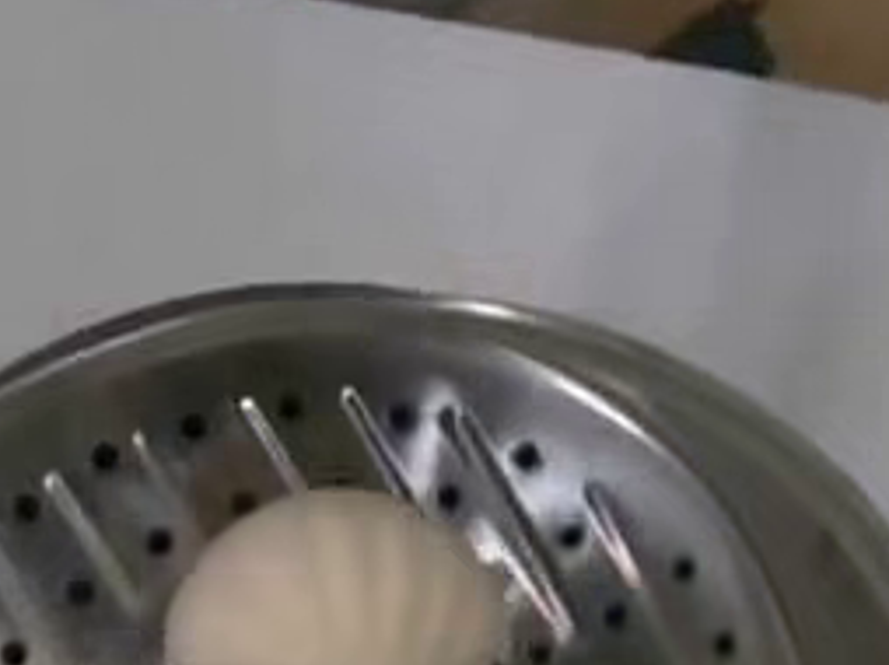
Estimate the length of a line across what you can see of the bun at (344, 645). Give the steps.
Actual size ~ 7.0 cm
Edges: (165, 649), (505, 642)
Size in the image = sqrt((505 - 165)**2 + (649 - 642)**2) = 340 px
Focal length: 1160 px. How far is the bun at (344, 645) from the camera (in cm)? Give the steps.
Depth = focal length * actual size / size in the image = 1160 * 7.0 / 340 = 23.9 cm
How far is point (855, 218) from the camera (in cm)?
46.3
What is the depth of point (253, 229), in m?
0.432
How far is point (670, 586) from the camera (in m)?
0.285
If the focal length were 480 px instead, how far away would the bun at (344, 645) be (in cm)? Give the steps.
Depth = focal length * actual size / size in the image = 480 * 7.0 / 340 = 9.9 cm
